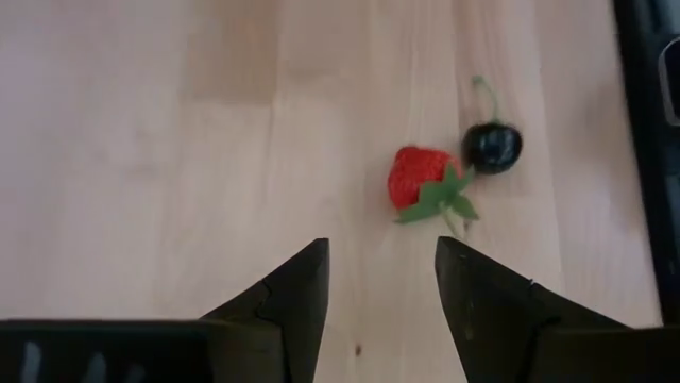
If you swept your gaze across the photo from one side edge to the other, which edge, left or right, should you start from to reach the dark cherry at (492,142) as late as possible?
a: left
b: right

a

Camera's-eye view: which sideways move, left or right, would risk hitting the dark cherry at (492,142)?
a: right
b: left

a

